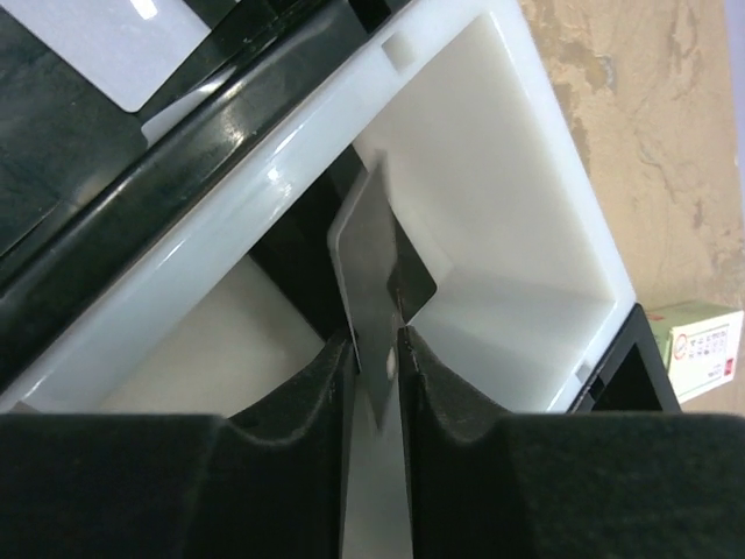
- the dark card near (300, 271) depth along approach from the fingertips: 0.026 meters
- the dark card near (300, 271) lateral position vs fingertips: 0.027 meters left
